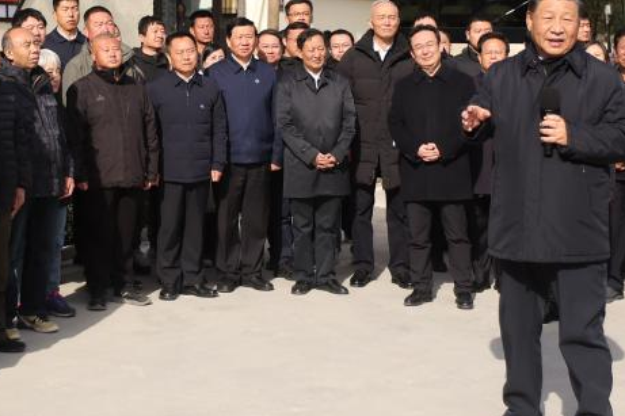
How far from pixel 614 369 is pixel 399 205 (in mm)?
3006

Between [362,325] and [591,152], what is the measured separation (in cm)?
304

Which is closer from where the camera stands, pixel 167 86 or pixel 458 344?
pixel 458 344

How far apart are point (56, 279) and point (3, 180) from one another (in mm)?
1474

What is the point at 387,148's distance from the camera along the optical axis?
30.9 ft

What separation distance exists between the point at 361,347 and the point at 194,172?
2.19 meters

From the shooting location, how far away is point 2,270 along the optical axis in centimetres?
718

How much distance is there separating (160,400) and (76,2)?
459cm

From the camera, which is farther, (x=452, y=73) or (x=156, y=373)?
(x=452, y=73)

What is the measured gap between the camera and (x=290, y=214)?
948 cm

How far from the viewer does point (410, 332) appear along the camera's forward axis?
25.3ft

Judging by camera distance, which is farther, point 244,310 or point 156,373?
point 244,310

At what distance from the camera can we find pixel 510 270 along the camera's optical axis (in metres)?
5.50

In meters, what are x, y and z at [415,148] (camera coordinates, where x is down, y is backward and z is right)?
(-0.44, -8.82, 0.76)

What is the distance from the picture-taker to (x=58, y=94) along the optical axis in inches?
319

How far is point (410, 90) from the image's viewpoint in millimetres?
8947

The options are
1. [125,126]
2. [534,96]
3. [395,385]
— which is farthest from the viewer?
[125,126]

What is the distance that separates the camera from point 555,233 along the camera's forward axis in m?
5.25

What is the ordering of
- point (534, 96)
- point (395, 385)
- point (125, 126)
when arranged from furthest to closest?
point (125, 126)
point (395, 385)
point (534, 96)

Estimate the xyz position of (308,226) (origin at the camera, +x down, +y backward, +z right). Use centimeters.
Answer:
(14, -922, -3)

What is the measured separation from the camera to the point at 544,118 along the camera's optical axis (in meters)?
5.15

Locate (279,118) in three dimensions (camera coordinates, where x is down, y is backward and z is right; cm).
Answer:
(-68, -914, -25)

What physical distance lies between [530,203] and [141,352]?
283 centimetres
